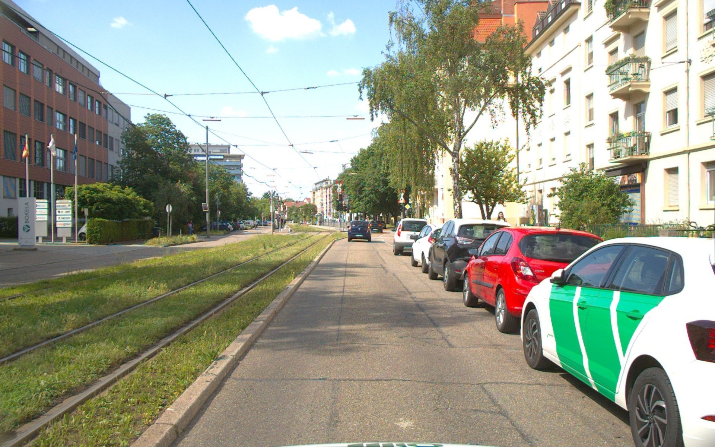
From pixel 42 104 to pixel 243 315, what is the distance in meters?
68.8

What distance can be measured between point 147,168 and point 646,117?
2247 inches

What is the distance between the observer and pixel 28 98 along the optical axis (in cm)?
6385

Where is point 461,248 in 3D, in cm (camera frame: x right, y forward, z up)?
(214, 1316, -59)

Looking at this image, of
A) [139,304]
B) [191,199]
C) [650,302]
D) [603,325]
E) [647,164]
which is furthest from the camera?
[191,199]

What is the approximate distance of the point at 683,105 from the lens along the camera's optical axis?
82.1 feet

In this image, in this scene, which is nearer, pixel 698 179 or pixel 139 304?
pixel 139 304

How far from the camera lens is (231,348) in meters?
6.69

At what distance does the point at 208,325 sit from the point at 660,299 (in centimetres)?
624

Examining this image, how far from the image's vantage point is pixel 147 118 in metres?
71.4

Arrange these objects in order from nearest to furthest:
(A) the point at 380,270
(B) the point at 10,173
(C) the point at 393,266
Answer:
1. (A) the point at 380,270
2. (C) the point at 393,266
3. (B) the point at 10,173

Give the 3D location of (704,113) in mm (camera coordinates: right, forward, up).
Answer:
(13461, 23765, 4030)

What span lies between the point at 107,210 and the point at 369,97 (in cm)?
2556

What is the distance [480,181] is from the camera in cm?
4257

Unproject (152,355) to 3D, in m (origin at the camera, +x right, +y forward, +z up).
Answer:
(-2.33, 6.66, -1.44)

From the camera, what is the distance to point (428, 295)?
12532 millimetres

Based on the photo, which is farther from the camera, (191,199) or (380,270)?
(191,199)

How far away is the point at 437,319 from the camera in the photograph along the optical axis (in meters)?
9.48

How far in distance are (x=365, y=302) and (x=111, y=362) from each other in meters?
5.57

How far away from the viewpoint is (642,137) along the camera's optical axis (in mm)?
27932

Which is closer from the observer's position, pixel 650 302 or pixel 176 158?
pixel 650 302

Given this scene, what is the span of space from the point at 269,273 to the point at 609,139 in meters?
19.9

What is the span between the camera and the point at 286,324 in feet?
28.6
